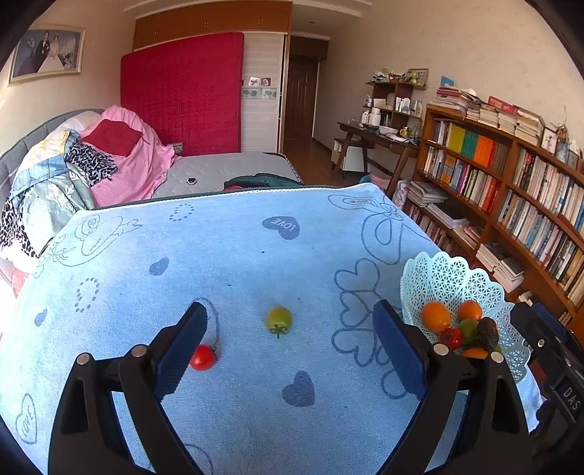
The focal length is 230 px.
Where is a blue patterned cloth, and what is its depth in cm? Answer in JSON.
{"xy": [234, 256], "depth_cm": 32.3}
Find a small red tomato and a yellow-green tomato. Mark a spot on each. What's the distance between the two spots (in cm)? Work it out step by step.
Small red tomato: pixel (203, 357), depth ~ 17.6 cm
Yellow-green tomato: pixel (278, 319), depth ~ 21.8 cm
Gap across the image ~ 7.4 cm
Depth gap = 21.8 - 17.6 = 4.2 cm
Straight-line distance = sqrt(gap across the image**2 + depth gap**2) = sqrt(7.4**2 + 4.2**2) = 8.5 cm
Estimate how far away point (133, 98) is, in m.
2.041
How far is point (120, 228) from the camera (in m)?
0.349
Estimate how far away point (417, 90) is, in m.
1.562
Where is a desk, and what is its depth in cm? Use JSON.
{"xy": [380, 139], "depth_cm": 162.6}
